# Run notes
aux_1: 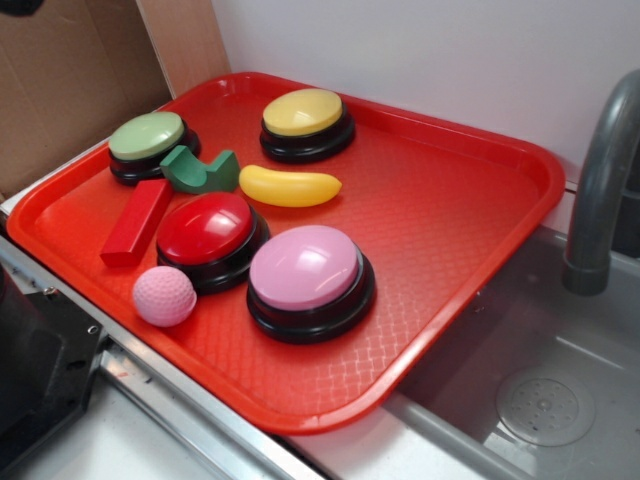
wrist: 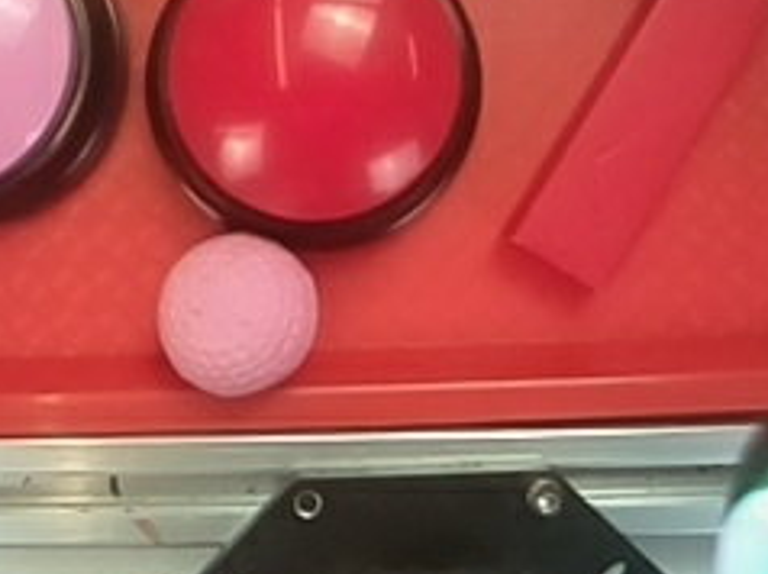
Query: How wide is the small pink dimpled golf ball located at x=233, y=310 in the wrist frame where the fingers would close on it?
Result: 3.9 centimeters
